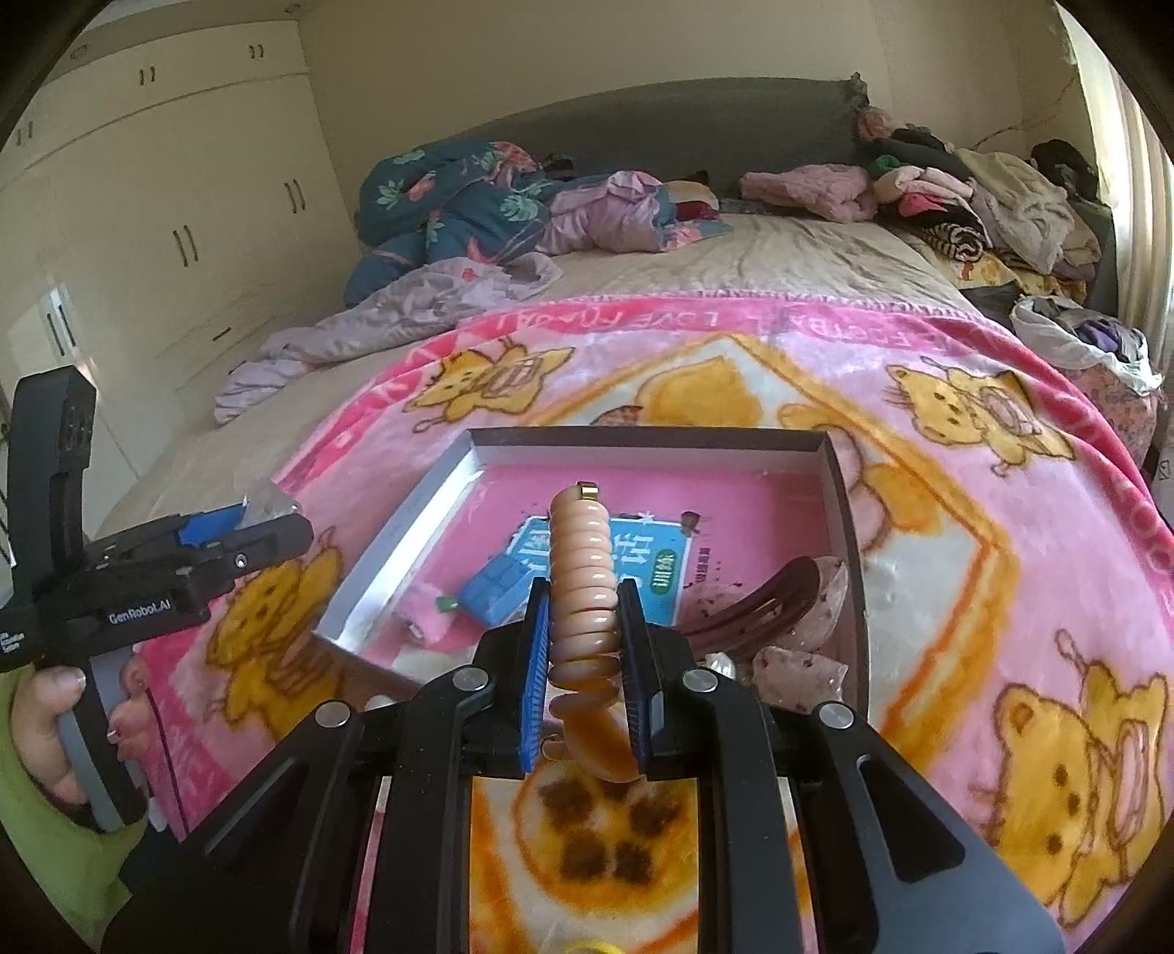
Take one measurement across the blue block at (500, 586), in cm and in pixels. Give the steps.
Physical size ≈ 4.4 cm
Edges: (472, 615), (524, 563)
Apparent size = sqrt((524 - 472)^2 + (615 - 563)^2) = 74 px
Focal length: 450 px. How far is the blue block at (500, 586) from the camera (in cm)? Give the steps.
Distance from the camera = focal length * physical size / apparent size = 450 * 4.4 / 74 = 26.8 cm
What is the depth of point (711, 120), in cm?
134.7
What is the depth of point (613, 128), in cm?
149.8
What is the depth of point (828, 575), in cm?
19.2
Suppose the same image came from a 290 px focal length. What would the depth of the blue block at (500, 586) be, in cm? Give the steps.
Distance from the camera = focal length * physical size / apparent size = 290 * 4.4 / 74 = 17.2 cm
